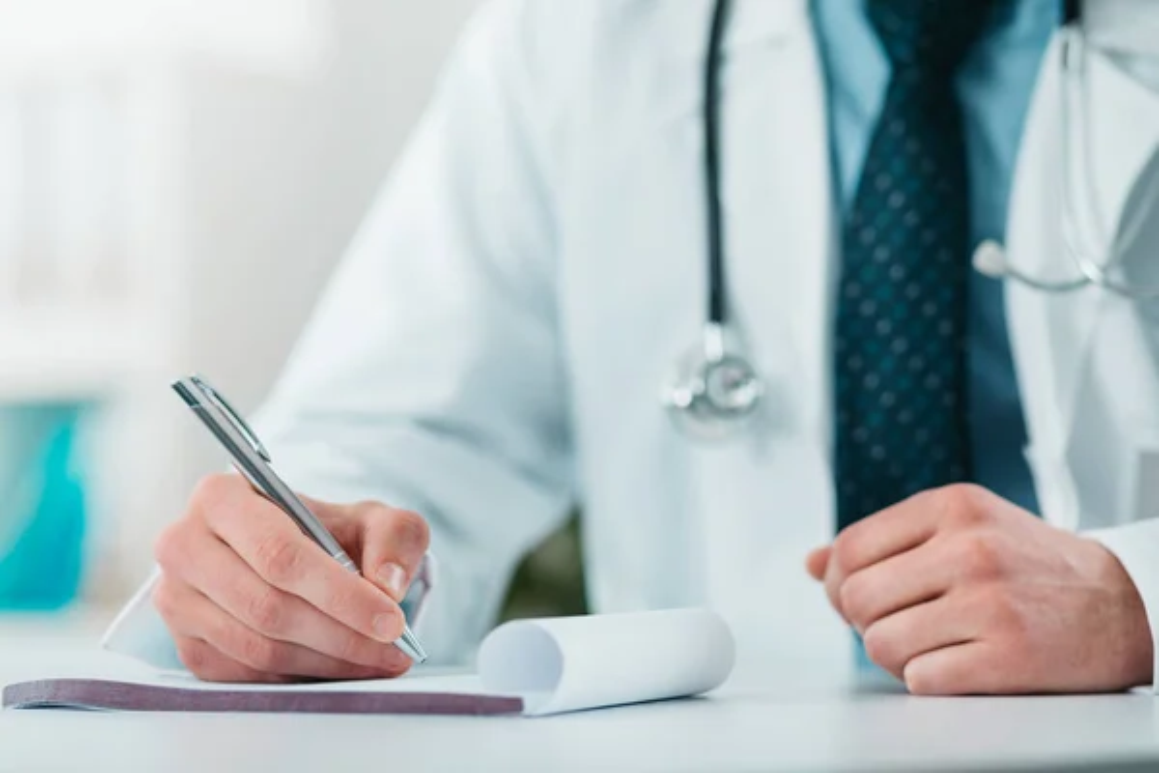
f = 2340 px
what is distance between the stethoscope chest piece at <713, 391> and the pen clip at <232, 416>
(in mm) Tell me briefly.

Somewhere around 414mm.

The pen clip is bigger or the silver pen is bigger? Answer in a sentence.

The silver pen is the bigger object.

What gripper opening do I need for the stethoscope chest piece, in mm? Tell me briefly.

Probably around 47mm.

